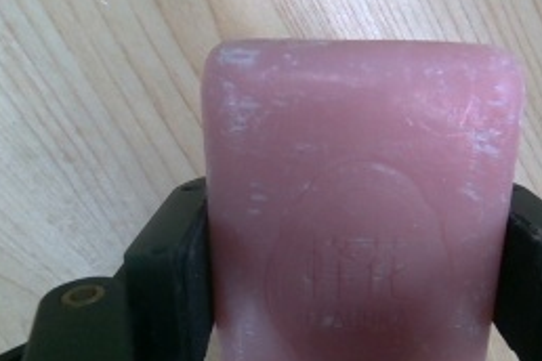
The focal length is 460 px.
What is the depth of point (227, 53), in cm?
6.8
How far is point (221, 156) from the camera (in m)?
0.072
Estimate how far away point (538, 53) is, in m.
0.140
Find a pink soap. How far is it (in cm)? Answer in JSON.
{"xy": [360, 236], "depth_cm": 7.3}
